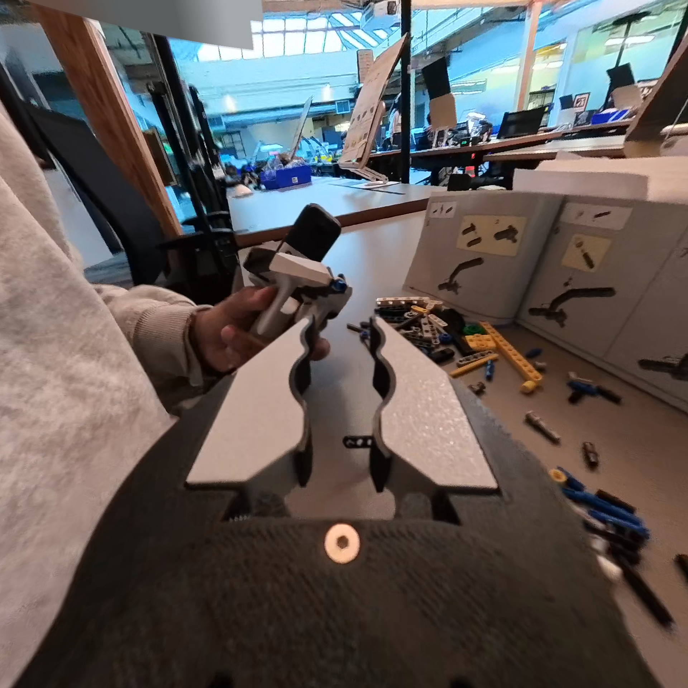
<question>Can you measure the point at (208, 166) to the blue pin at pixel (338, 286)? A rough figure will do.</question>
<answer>Approximately 167 centimetres</answer>
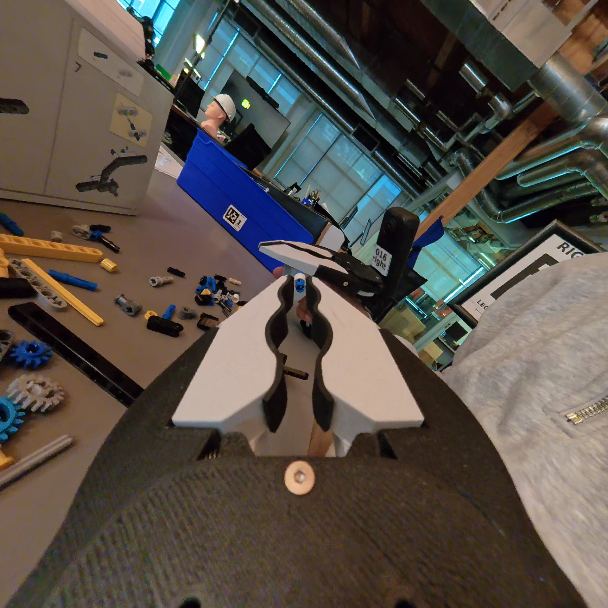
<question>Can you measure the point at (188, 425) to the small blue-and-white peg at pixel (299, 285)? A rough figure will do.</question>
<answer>Approximately 9 centimetres</answer>
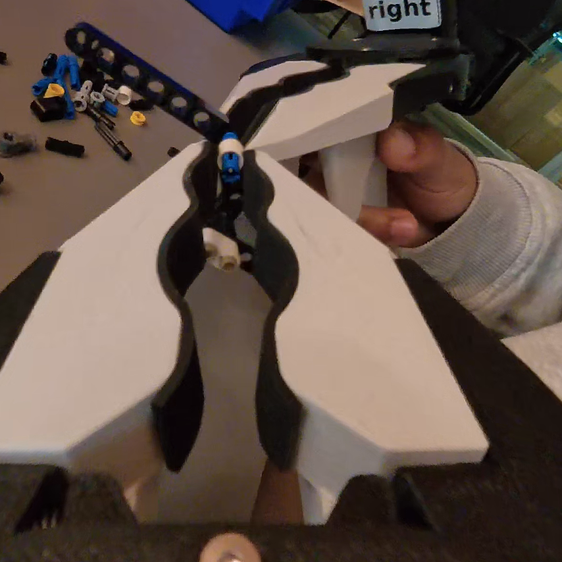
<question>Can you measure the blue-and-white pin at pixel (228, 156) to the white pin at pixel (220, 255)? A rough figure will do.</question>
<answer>Approximately 3 centimetres</answer>
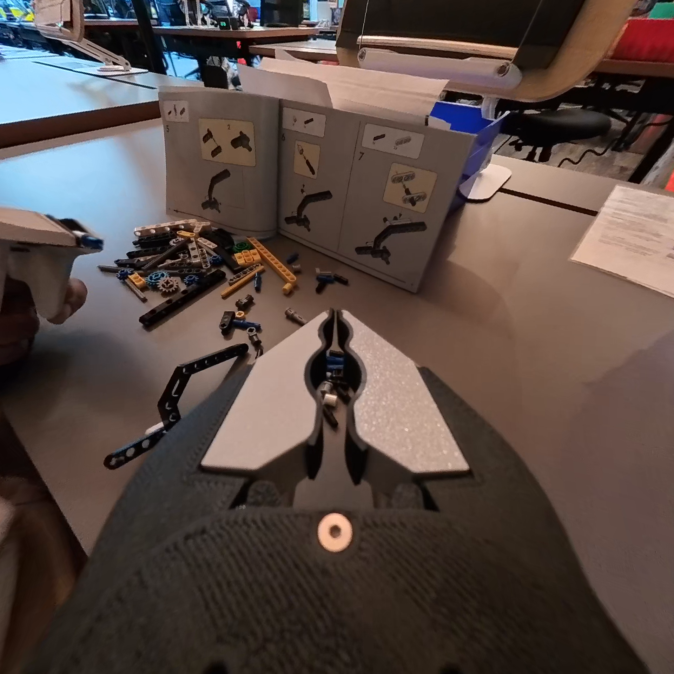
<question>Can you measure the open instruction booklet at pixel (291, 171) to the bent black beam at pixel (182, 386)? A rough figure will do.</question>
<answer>Approximately 24 centimetres</answer>
